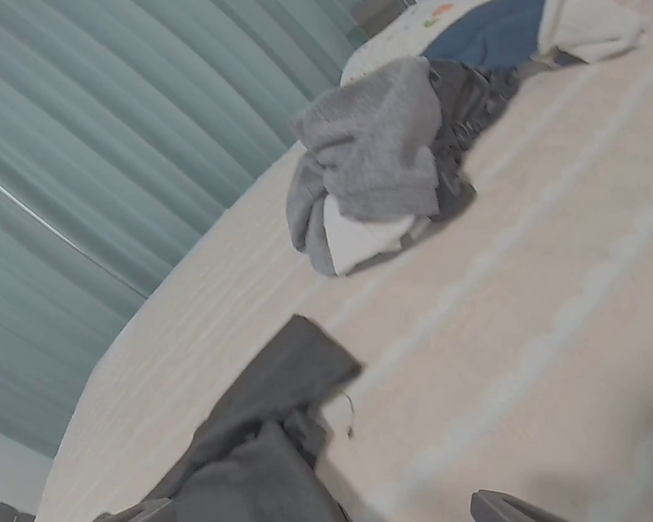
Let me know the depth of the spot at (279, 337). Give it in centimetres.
~29.2cm
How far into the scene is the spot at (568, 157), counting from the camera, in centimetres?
~23.1cm
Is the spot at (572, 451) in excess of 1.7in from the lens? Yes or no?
yes
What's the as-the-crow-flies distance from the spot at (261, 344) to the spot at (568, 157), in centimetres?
~33.1cm
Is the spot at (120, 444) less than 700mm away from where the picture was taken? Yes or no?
yes
